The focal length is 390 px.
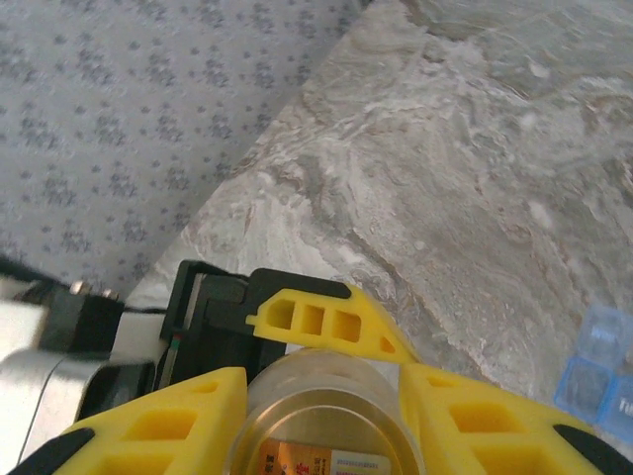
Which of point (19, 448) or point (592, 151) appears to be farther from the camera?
point (592, 151)

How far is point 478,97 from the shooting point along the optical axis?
17.61 inches

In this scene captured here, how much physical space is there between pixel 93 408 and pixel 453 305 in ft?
1.061

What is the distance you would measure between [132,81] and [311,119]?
263 millimetres

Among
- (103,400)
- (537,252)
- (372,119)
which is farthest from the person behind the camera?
(372,119)

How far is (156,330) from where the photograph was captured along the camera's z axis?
15.3 centimetres

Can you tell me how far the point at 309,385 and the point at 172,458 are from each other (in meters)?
0.029

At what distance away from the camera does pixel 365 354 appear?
13.8cm

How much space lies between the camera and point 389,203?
0.447 meters

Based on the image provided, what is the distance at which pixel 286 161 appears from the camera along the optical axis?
0.576m

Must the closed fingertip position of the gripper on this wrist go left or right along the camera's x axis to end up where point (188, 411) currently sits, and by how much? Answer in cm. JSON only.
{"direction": "left", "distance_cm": 2.5}

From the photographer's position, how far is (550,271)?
0.329m

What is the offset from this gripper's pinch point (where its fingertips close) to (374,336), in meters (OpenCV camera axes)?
(0.019, 0.000, 0.046)

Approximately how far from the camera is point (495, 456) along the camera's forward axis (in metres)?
0.058

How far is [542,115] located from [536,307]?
205 millimetres

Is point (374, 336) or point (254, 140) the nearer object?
point (374, 336)

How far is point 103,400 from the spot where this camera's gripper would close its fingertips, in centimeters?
5.4

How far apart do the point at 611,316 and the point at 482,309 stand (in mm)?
94

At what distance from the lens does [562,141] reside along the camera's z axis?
373mm

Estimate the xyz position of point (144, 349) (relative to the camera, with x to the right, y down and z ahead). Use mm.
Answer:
(-65, 42, 143)

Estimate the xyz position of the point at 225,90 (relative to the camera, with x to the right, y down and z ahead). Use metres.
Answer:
(-0.154, -0.244, 0.636)

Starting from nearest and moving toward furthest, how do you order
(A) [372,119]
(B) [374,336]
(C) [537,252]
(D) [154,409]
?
(D) [154,409]
(B) [374,336]
(C) [537,252]
(A) [372,119]

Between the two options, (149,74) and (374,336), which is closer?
(374,336)

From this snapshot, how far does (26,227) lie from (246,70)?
16.22 inches

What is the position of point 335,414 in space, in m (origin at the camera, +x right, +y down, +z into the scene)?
(0.004, 0.035, 0.075)

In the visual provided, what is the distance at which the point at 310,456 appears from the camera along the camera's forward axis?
0.074 m

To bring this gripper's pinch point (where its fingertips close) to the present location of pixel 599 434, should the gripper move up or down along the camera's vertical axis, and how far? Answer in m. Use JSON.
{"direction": "down", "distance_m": 0.101}
